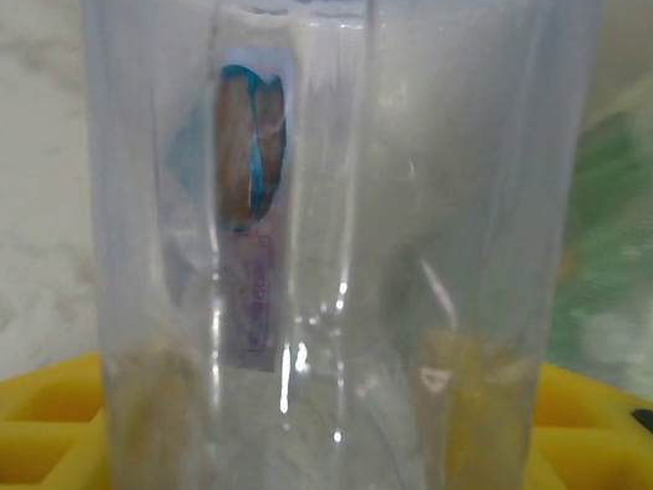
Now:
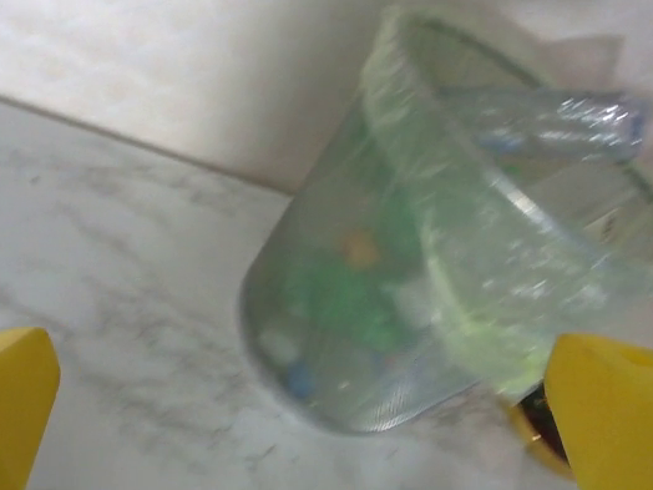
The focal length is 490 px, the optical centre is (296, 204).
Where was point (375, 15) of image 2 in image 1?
[628, 49]
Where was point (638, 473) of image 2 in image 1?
on the gripper
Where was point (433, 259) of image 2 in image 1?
out of view
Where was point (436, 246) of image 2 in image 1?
out of view
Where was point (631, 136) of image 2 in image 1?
out of view
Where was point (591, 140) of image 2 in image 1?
out of view
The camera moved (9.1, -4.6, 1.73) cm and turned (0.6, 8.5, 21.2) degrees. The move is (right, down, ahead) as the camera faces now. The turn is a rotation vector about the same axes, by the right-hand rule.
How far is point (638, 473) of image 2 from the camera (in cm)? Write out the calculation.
Same point in image 1: it moves with the camera, so can't triangulate
Depth ≈ 7.1 cm
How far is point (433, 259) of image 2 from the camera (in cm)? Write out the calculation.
Same point in image 1: out of view, so can't triangulate
Depth ≈ 27.9 cm
